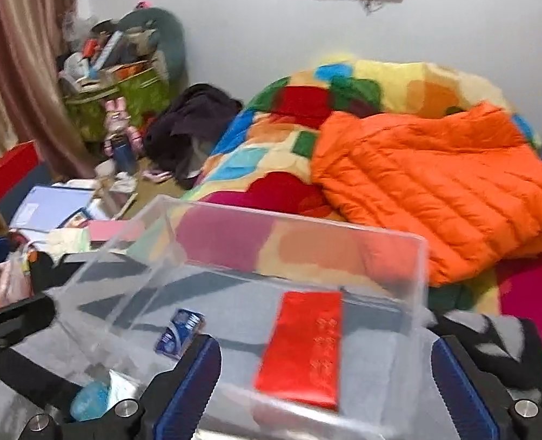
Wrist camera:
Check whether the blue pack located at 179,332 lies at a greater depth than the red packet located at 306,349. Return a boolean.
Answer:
True
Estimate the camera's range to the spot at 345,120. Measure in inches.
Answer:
27.6
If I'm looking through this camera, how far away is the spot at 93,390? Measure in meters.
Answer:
0.201
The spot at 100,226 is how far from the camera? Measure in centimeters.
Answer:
76.9
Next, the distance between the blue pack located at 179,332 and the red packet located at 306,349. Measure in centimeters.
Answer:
10.8
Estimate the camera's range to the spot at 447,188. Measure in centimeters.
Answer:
43.9
